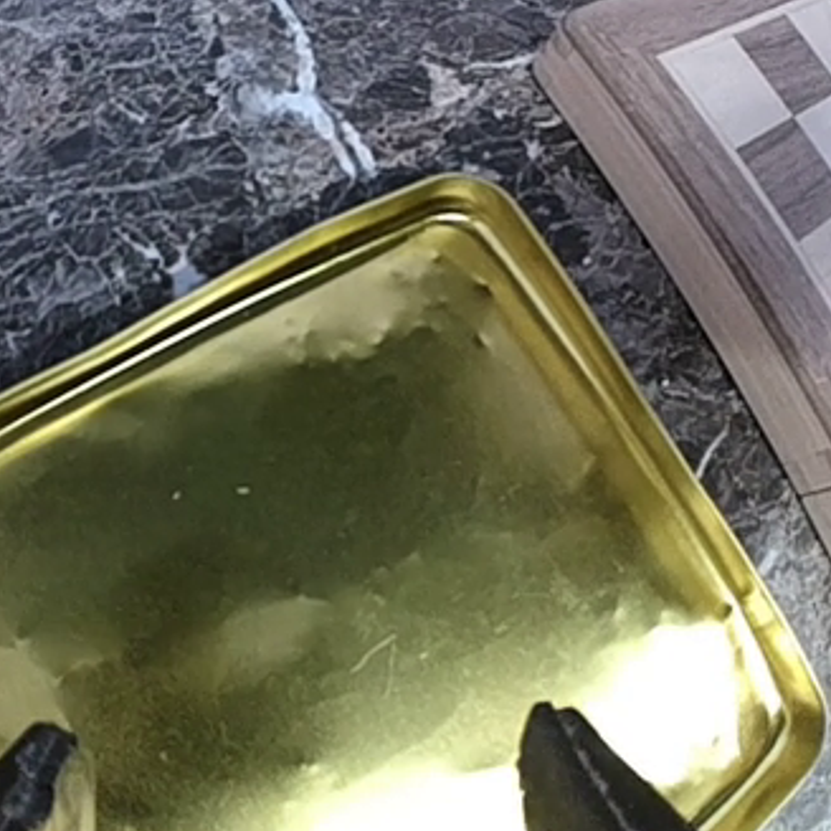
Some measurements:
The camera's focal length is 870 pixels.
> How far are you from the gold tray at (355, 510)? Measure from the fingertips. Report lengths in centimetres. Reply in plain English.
Straight-line range from the fingertips to the gold tray: 9.3 centimetres.
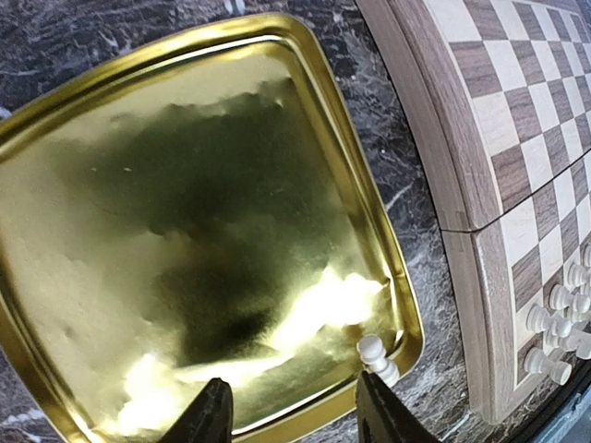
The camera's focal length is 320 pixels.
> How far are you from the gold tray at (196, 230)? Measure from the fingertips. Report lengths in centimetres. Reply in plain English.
Straight-line range from the fingertips to the gold tray: 6.9 centimetres.
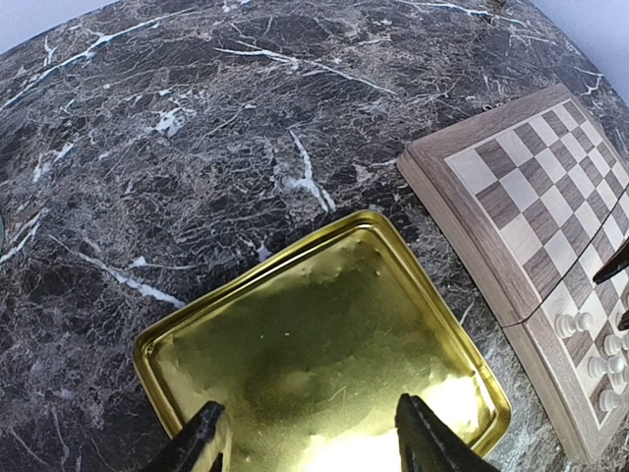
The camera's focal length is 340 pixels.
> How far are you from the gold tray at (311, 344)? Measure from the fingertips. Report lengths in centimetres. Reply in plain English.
Straight-line range from the fingertips to the gold tray: 9.4 centimetres.
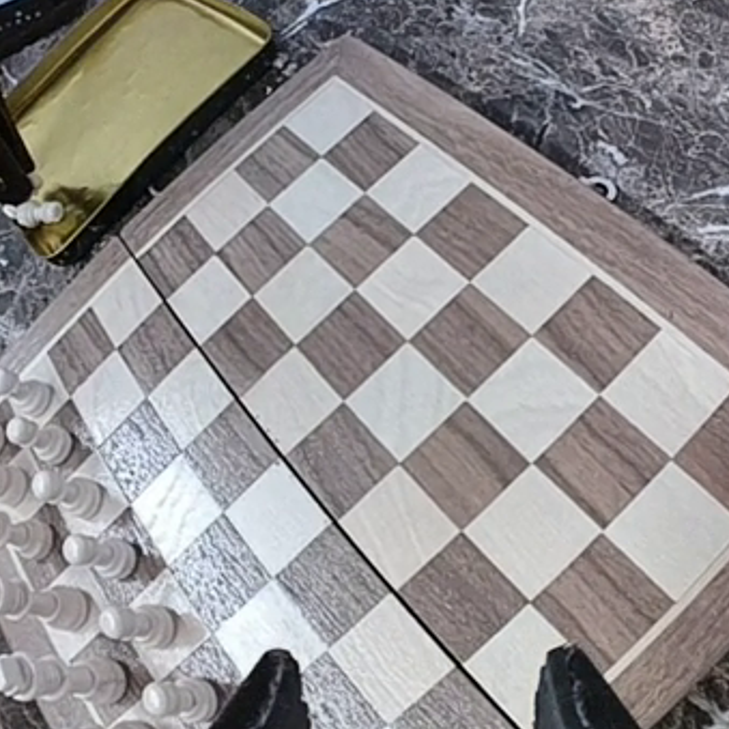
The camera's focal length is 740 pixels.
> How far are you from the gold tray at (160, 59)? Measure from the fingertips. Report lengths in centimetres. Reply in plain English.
Straight-line range from the fingertips to the gold tray: 40.6 centimetres.
